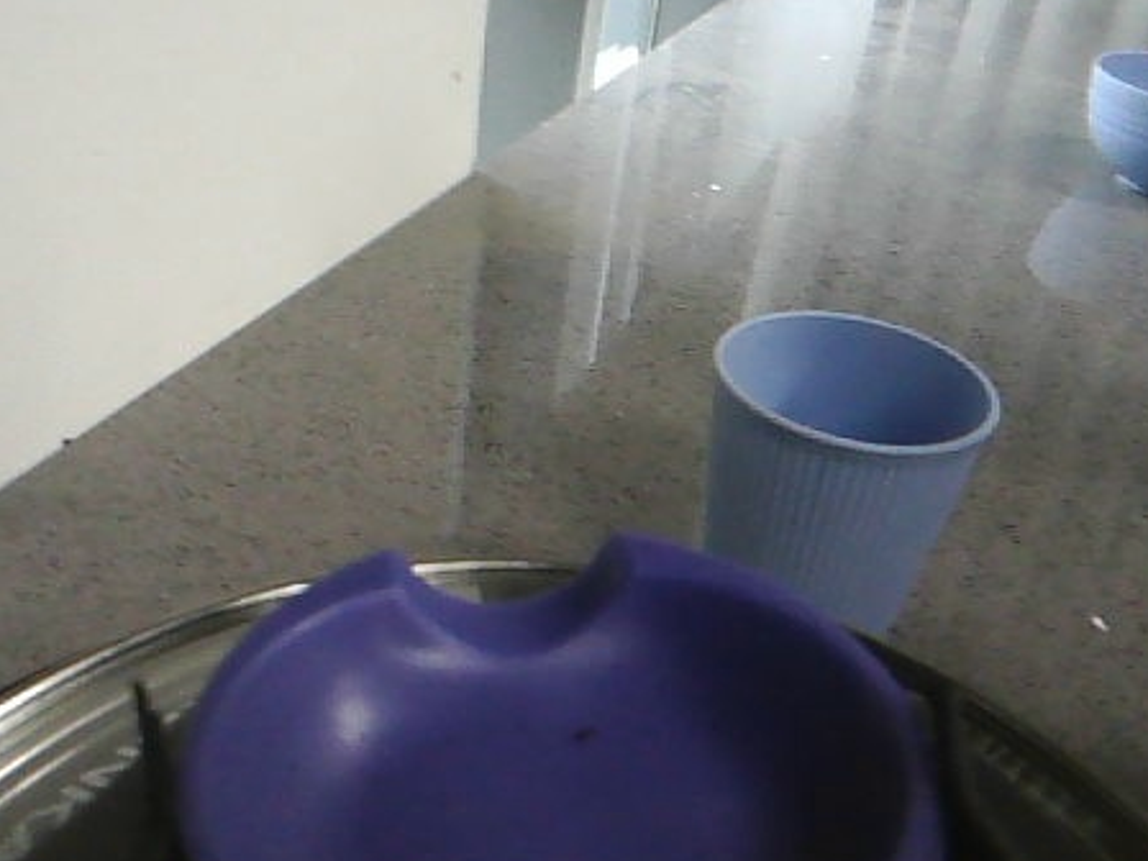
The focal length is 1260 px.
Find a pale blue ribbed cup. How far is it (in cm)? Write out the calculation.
Location: (857, 483)
Edge pixels: (715, 394), (951, 512)
Size in pixels = sqrt((951 - 715)^2 + (512 - 394)^2) = 264 px
Physical size ≈ 7.5 cm
Distance = focal length * physical size / size in pixels = 1260 * 7.5 / 264 = 35.8 cm
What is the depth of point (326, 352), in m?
0.551
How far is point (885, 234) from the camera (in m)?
0.752
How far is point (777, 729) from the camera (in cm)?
10.1
